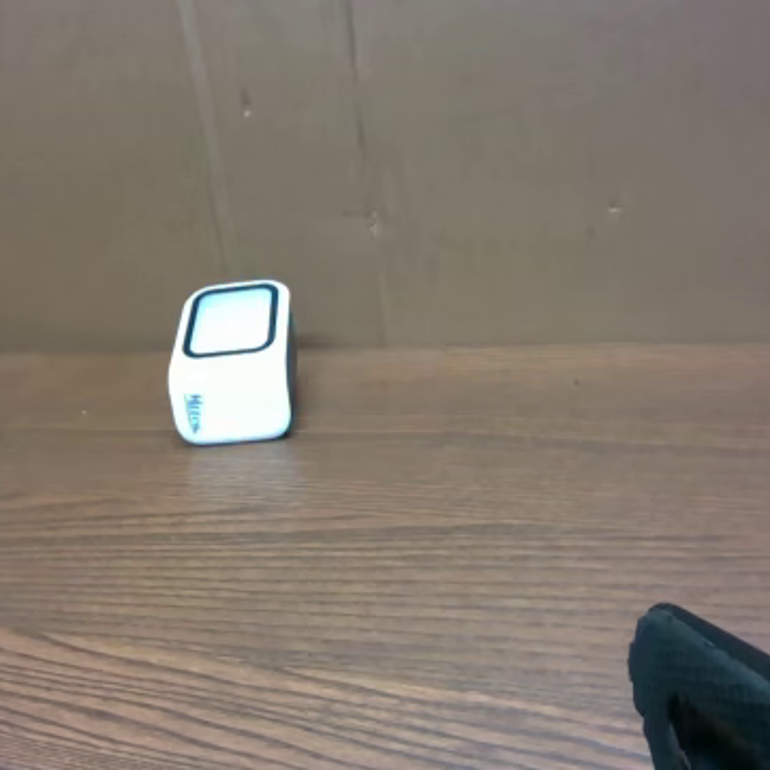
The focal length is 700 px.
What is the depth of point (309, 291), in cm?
65.6
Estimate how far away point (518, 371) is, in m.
0.567
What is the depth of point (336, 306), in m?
0.654
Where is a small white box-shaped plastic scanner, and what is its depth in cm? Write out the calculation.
Position in the image: (234, 341)
Endpoints: (172, 362), (294, 362)
Span in pixels = 294 - 172 = 122 px
Physical span: about 9.2 cm
Distance = focal length * physical span / span in pixels = 700 * 9.2 / 122 = 52.8 cm
